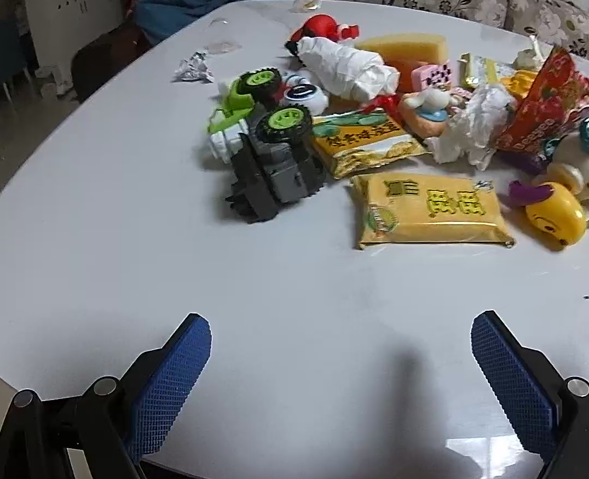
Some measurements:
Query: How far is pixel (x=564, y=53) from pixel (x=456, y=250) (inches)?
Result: Estimated: 5.3 inches.
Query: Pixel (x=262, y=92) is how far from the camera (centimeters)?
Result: It's about 20.3 centimeters away.
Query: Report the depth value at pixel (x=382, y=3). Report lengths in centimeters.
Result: Roughly 127.0 centimeters from the viewpoint.
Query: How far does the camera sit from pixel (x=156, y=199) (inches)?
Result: Looks like 8.8 inches.
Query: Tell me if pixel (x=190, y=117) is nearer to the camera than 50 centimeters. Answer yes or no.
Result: yes
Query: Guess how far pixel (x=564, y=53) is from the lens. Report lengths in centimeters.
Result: I'd estimate 12.1 centimeters.
